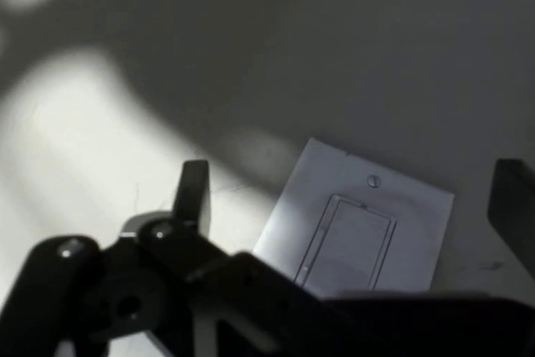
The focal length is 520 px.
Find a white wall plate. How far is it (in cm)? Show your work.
Pixel: (356, 226)
Endpoints: (278, 202), (434, 264)
Span in the image = sqrt((434 - 278)^2 + (264 - 202)^2) = 168 px
Physical span ≈ 8.0 cm
Distance from the camera = focal length * physical span / span in the image = 520 * 8.0 / 168 = 24.8 cm
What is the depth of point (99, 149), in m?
0.281
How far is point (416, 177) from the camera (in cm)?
27.5
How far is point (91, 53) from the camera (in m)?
0.320
